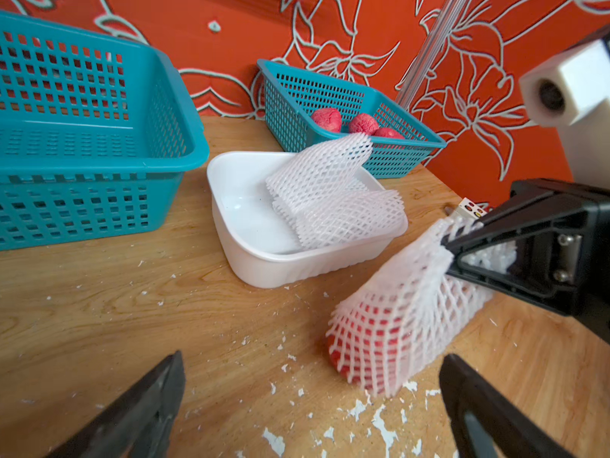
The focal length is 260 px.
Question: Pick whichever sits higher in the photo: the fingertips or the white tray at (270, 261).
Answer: The white tray at (270, 261).

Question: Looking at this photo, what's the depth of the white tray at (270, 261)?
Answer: 0.23m.

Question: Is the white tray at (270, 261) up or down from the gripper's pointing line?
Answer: Down.

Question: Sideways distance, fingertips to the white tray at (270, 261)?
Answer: Left by 0.04m.

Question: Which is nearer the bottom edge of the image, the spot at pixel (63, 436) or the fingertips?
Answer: The spot at pixel (63, 436).

